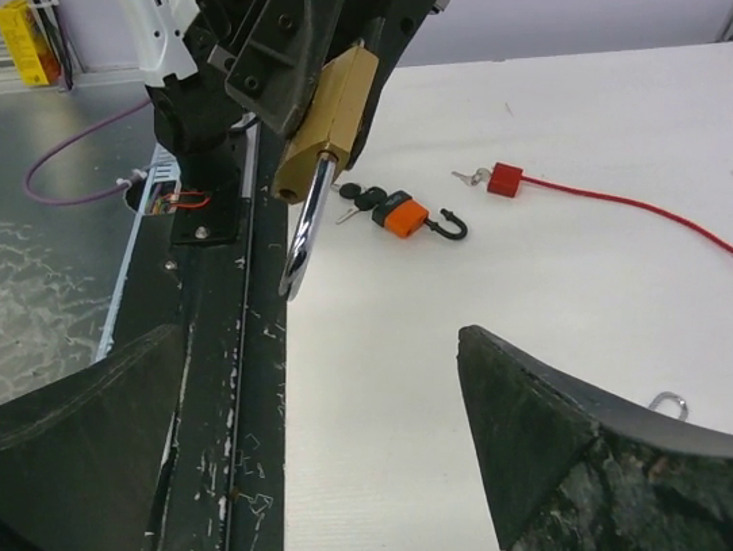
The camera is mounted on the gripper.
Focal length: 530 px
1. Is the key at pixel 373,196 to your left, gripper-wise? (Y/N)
N
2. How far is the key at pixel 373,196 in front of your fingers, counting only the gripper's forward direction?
34.3 cm more.
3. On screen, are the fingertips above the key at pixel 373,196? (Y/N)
N.
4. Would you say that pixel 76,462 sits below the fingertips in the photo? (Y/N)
Y.
